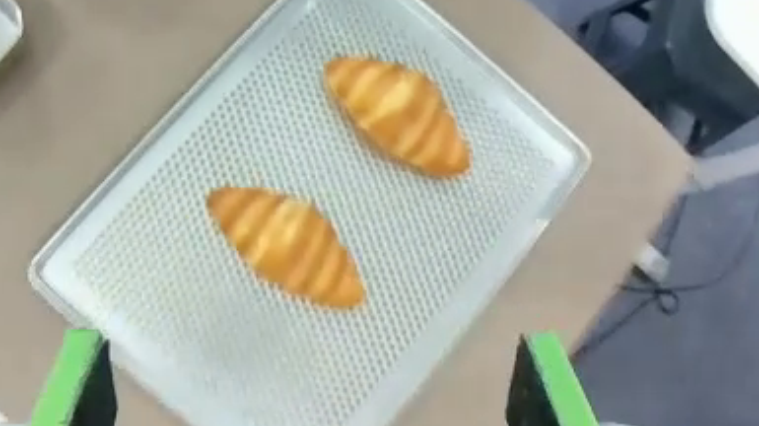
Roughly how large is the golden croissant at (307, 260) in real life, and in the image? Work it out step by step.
Physical span ≈ 13.2 cm
Opposite edges: (235, 188), (352, 305)
Span in the image = √((352 - 235)² + (305 - 188)²) = 165 px
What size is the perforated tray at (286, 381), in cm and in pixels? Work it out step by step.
Physical span ≈ 40.8 cm
Opposite edges: (162, 399), (471, 46)
Span in the image = √((471 - 162)² + (399 - 46)²) = 469 px
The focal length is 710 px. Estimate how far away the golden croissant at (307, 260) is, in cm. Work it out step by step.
Distance = focal length × physical span / span in the image = 710 × 13.2 / 165 = 56.8 cm
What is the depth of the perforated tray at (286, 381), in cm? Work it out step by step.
Distance = focal length × physical span / span in the image = 710 × 40.8 / 469 = 61.8 cm
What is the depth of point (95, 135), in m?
0.584
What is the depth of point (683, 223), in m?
1.607
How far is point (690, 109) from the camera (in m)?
1.264
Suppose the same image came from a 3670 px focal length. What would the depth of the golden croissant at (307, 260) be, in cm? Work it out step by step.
Distance = focal length × physical span / span in the image = 3670 × 13.2 / 165 = 293.6 cm
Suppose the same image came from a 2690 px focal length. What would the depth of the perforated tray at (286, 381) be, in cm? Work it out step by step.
Distance = focal length × physical span / span in the image = 2690 × 40.8 / 469 = 234.0 cm
